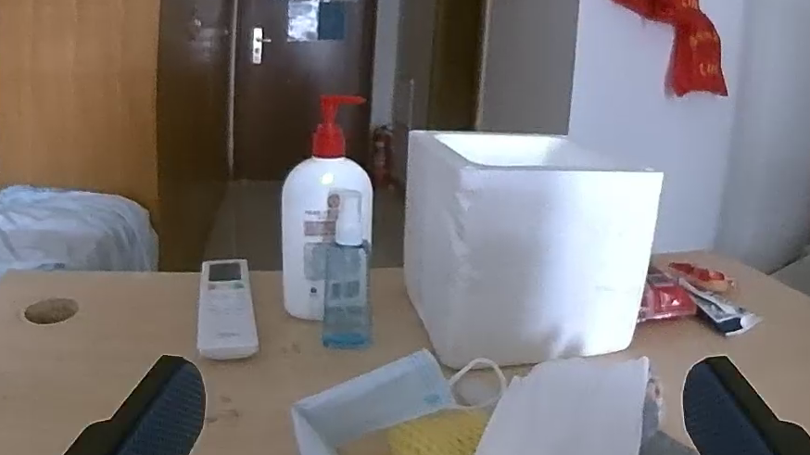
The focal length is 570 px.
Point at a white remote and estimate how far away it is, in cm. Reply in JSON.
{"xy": [224, 308], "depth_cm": 46.4}
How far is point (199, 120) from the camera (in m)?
2.419
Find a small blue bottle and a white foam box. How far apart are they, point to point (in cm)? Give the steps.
Small blue bottle: at (348, 258), depth ≈ 44.5 cm
White foam box: at (528, 236), depth ≈ 41.3 cm
Gap across the image ≈ 13.9 cm
Depth gap = 44.5 - 41.3 = 3.2 cm
Straight-line distance = sqrt(gap across the image^2 + depth gap^2) = sqrt(13.9^2 + 3.2^2) = 14.3 cm
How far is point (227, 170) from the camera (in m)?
3.690
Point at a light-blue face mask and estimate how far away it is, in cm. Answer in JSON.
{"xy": [410, 387], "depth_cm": 32.1}
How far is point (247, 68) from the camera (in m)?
3.869
